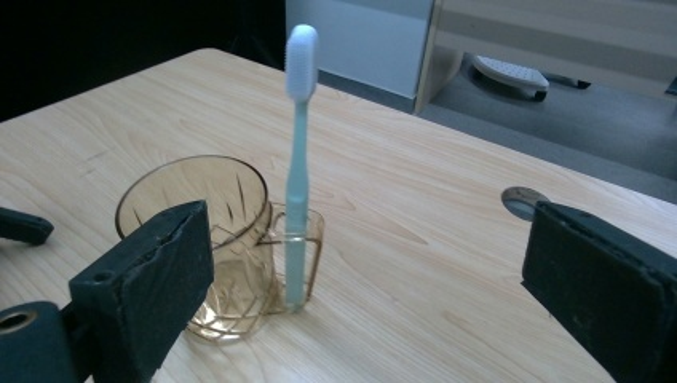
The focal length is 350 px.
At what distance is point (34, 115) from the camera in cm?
42.2

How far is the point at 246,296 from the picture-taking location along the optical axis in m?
0.208

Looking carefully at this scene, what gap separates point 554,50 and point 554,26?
0.268ft

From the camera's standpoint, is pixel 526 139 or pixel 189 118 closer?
pixel 189 118

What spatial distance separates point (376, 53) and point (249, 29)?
566 mm

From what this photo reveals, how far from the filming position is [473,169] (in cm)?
37.4

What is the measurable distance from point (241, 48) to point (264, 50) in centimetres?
10.1

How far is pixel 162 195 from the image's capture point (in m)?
0.206

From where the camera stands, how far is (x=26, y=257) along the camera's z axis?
0.917ft

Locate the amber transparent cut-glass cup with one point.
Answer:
(240,268)

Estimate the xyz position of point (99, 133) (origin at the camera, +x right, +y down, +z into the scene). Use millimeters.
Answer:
(-277, -68, 402)

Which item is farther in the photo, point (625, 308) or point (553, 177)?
point (553, 177)

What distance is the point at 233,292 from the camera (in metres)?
0.201

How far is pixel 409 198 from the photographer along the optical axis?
13.27 inches

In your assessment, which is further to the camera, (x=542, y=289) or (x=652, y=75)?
(x=652, y=75)

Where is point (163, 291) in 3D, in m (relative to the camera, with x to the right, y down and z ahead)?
(-0.034, 0.019, 0.067)

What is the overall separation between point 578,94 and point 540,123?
0.457 metres

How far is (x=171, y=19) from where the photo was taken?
131.7 cm
